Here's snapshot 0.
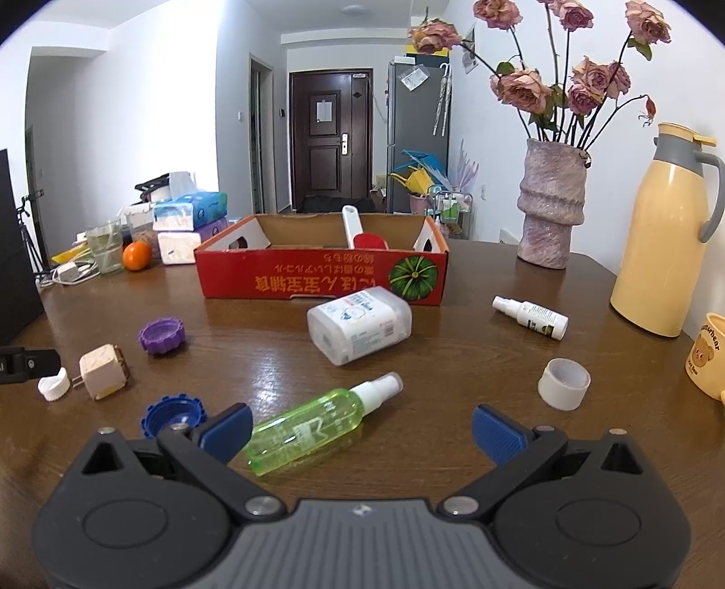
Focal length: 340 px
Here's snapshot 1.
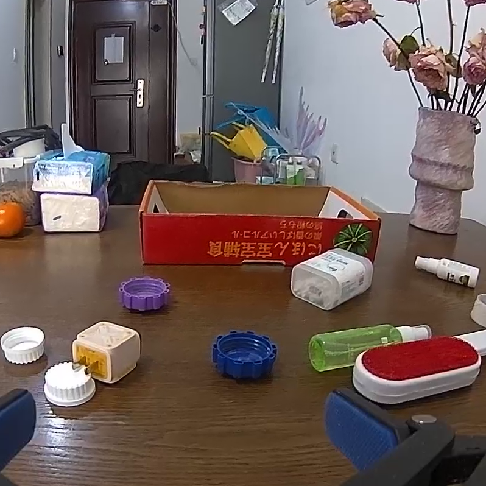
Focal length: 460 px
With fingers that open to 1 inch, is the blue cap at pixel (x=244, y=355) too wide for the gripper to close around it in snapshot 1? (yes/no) yes
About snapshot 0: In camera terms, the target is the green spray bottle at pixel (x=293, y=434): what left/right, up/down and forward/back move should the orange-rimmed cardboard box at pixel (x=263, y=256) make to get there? 3.1 inches to the right, 6.1 inches down, 7.6 inches back
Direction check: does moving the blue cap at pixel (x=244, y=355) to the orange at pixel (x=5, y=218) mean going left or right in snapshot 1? left
